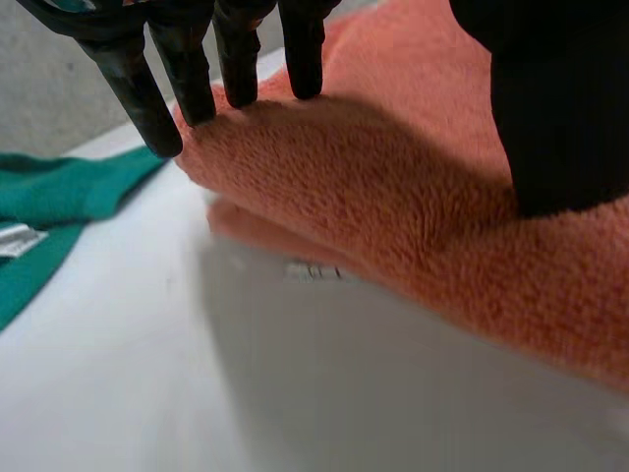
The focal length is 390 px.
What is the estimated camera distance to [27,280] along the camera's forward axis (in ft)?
0.734

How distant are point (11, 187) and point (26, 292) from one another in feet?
0.338

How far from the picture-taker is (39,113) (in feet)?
1.839

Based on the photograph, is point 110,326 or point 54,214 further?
point 54,214

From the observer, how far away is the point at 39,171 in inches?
15.02

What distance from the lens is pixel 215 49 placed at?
0.609 meters

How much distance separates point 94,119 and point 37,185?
378 mm

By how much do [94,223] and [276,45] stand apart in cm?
50.1

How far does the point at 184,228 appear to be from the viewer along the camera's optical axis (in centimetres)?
23.1

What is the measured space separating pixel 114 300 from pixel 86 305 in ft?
0.054

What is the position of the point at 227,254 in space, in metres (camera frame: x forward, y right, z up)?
(0.202, -0.046, -0.008)

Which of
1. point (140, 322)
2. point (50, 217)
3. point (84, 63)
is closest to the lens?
point (140, 322)

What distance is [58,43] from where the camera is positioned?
53.4cm

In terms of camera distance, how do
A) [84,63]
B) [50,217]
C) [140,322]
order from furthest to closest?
1. [84,63]
2. [50,217]
3. [140,322]

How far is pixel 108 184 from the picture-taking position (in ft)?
0.912

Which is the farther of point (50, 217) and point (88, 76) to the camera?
point (88, 76)

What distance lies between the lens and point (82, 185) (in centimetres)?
27.5

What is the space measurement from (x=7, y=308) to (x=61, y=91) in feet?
1.566

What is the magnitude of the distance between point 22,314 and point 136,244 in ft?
0.223

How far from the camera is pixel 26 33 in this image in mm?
517

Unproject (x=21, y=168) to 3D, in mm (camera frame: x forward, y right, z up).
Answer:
(372, -287, 69)

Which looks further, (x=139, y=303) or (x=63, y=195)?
(x=63, y=195)

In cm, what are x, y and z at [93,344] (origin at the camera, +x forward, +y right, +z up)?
(17.9, -10.4, -4.9)
